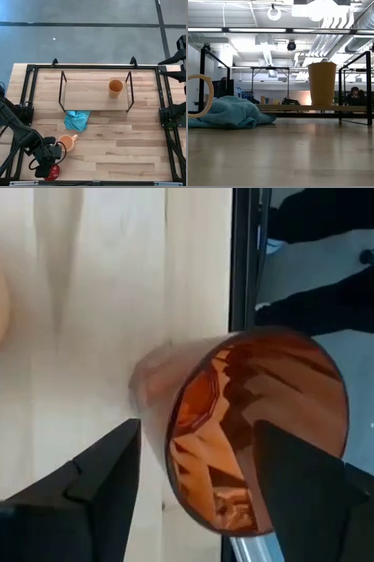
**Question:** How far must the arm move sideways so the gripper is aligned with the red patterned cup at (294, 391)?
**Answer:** right 5.5 cm

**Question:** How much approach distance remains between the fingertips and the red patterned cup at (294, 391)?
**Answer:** 6.8 cm

